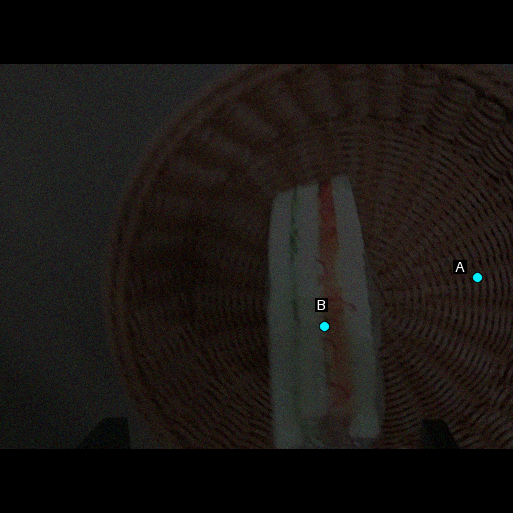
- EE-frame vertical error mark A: 2.3 centimeters up.
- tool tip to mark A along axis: 15.0 centimeters.
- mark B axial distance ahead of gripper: 6.5 centimeters.
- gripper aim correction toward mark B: 1.7 centimeters right / 1.5 centimeters up.
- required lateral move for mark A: Right.
